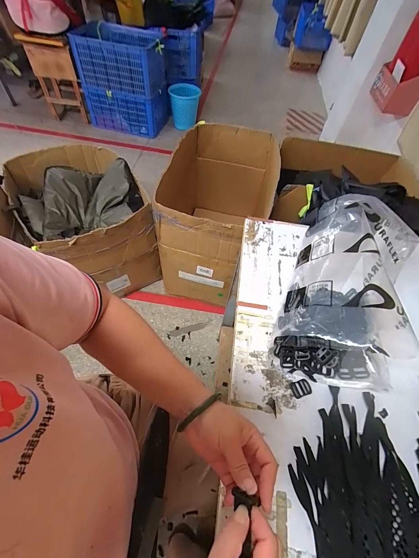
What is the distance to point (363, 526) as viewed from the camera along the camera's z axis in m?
0.33

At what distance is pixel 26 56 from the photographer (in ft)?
5.98

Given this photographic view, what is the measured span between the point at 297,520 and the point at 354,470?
0.352ft

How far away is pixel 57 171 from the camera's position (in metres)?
1.06

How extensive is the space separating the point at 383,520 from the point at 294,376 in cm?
20.3

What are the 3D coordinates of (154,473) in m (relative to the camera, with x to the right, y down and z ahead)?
(-0.089, 0.316, 0.418)

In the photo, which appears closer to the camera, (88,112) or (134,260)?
(134,260)

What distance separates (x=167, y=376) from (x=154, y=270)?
1014mm

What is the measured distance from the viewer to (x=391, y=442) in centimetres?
39.5

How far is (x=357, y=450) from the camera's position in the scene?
39.1 cm

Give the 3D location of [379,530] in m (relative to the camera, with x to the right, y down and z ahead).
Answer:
(0.217, 0.323, 0.330)

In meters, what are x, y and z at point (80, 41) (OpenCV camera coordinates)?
(-0.806, -1.482, 1.603)

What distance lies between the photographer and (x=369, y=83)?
4.947ft

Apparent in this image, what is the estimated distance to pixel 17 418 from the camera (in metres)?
0.18

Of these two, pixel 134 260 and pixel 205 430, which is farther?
pixel 134 260

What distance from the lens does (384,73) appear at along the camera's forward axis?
1.43m

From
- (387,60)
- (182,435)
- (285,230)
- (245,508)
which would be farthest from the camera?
(387,60)

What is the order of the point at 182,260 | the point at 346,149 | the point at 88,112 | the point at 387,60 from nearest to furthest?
the point at 182,260
the point at 346,149
the point at 387,60
the point at 88,112

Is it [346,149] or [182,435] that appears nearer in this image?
[182,435]

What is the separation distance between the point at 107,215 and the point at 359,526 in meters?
1.08

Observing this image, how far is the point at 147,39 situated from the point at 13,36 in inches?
35.81

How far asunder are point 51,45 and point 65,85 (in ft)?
1.14

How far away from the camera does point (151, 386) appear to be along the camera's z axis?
34.4cm
